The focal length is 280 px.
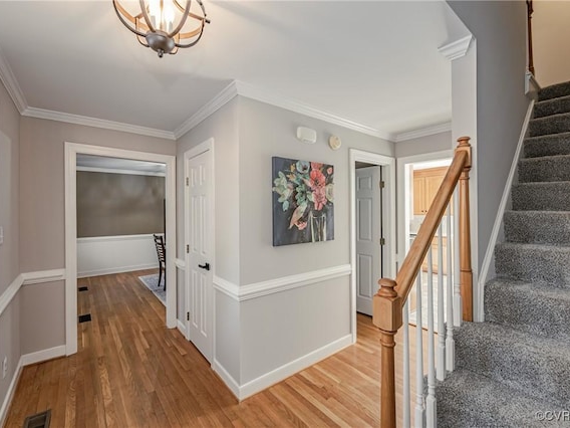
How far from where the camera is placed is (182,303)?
10.9 ft

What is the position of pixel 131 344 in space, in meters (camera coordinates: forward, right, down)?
(2.96, -1.66, 1.41)

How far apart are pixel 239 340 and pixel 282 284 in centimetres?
56

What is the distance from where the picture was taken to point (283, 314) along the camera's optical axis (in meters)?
2.45

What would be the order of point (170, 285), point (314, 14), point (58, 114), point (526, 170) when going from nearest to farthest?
point (314, 14), point (526, 170), point (58, 114), point (170, 285)

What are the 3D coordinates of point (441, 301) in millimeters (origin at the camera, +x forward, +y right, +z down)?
(1415, 776, 439)

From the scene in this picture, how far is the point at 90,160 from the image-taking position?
210 inches

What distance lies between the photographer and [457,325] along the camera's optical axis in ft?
4.95

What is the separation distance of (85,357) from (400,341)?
130 inches

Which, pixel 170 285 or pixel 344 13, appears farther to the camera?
pixel 170 285

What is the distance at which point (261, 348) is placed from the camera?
2280 mm

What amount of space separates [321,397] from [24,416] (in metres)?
2.14

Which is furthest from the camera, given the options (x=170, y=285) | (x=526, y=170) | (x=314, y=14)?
(x=170, y=285)

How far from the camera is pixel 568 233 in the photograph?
1632 millimetres

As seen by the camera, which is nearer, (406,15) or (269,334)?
(406,15)

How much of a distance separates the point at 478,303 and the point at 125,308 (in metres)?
4.30

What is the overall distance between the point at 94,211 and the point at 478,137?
22.8 ft

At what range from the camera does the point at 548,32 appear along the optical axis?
313cm

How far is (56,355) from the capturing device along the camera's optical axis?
2666mm

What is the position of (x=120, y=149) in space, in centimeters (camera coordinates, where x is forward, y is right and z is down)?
(303, -183, -72)

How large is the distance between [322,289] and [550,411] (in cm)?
179

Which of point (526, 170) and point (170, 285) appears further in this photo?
point (170, 285)

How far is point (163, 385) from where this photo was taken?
2.28 m
